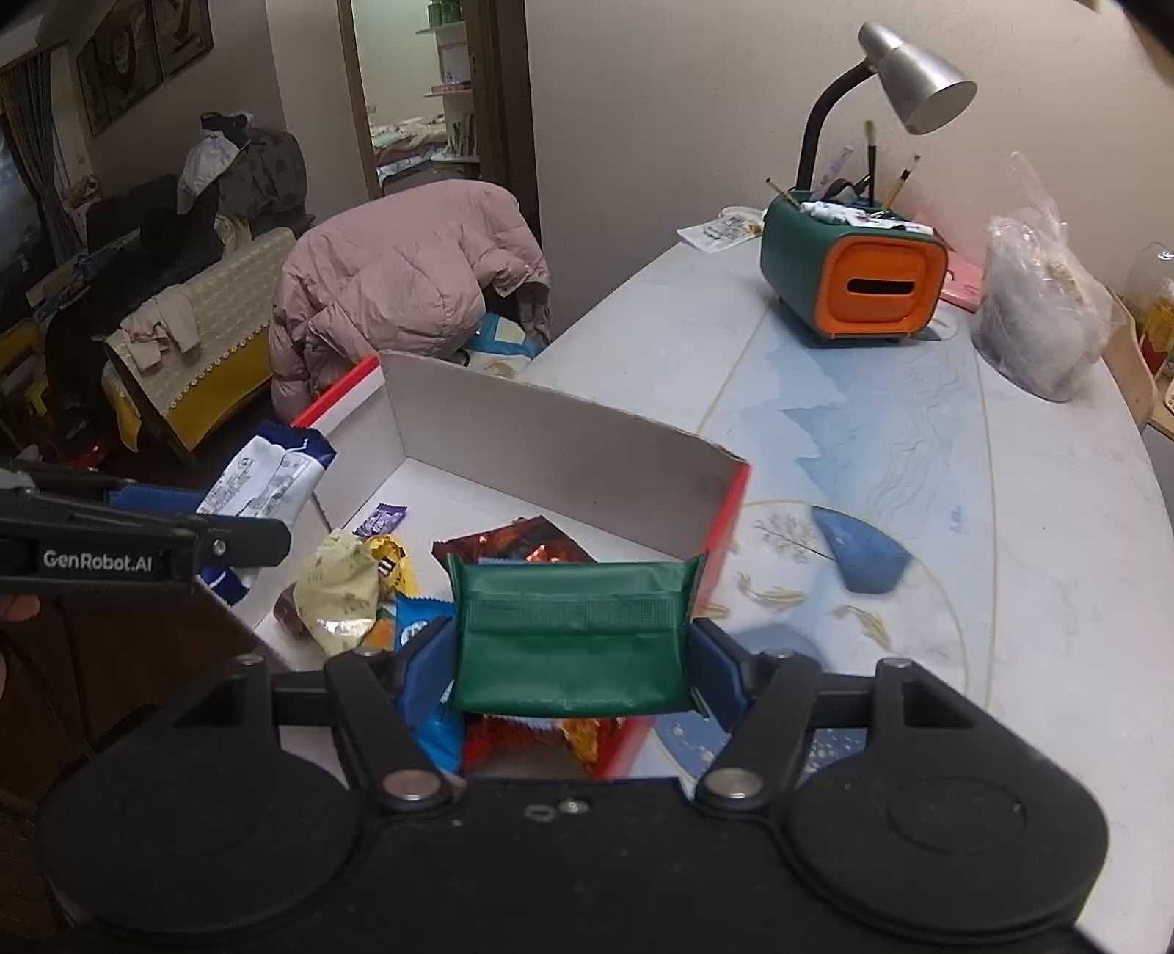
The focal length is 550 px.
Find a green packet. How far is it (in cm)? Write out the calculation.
Pixel: (571, 630)
Opposite edges: (576, 563), (576, 717)
Size in the image = 717 − 563 = 154 px
Physical size ≈ 4.0 cm
Depth = focal length × physical size ÷ size in the image = 550 × 4.0 ÷ 154 = 14.3 cm
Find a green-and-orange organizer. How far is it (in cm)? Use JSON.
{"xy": [850, 282], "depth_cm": 49.2}
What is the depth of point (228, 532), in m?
0.159
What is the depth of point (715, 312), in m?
0.600
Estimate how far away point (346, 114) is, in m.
1.494
